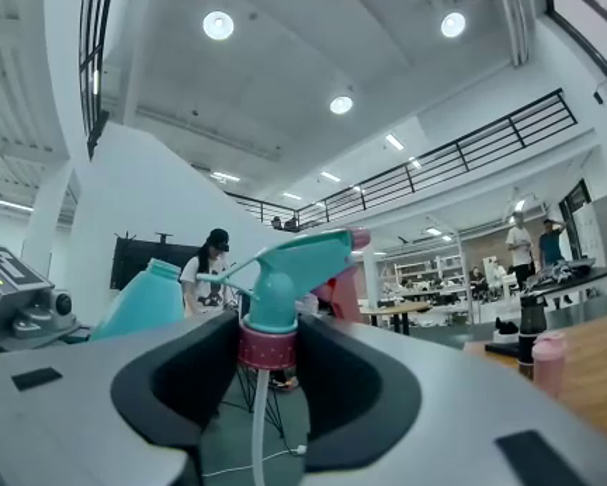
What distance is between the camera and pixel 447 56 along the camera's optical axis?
3.178 m

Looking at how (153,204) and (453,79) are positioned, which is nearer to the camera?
(153,204)

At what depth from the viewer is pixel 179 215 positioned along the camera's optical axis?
2810 millimetres

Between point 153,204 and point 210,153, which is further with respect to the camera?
point 210,153

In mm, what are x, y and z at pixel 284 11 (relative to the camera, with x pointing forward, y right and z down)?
(2434, -176, -4045)

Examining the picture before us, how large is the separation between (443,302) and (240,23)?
6.919 metres

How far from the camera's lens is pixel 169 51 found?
2588mm

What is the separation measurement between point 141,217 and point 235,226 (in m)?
1.596

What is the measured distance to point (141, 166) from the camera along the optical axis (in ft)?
7.940

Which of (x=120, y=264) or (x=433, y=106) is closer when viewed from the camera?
(x=120, y=264)

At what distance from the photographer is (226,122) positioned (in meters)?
4.725

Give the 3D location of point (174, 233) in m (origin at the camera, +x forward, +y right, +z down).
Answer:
(2.726, -1.844, -0.088)

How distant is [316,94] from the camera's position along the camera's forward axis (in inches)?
168.59

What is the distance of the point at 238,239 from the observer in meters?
3.637

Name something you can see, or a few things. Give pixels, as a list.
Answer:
- thin translucent white dip tube (259, 422)

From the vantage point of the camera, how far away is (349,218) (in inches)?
196.25

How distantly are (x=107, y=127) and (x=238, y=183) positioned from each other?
5.436 metres

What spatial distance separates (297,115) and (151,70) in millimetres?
3668
